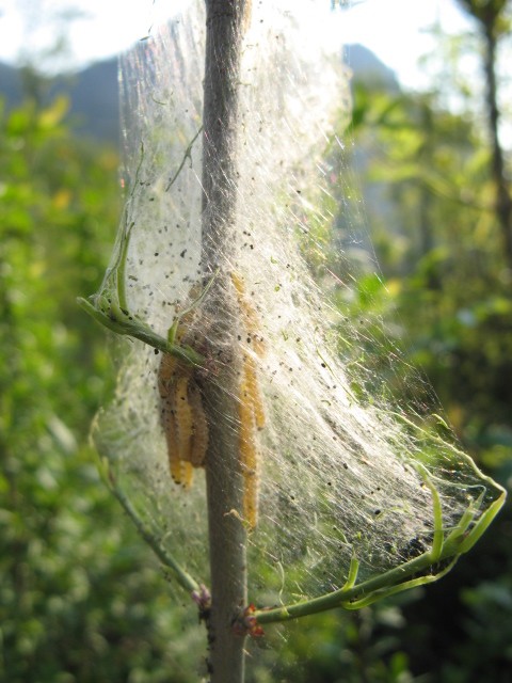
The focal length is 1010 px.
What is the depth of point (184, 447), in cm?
15.4
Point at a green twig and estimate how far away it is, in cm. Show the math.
Location: (397, 574)
Opposite edges: (260, 623), (504, 502)
Size in the image = sqrt((504 - 260)^2 + (623 - 502)^2) = 272 px
Actual size ≈ 3.8 cm
Depth = focal length * actual size / size in the image = 1010 * 3.8 / 272 = 14.1 cm
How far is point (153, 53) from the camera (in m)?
0.186
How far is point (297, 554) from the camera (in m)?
0.177
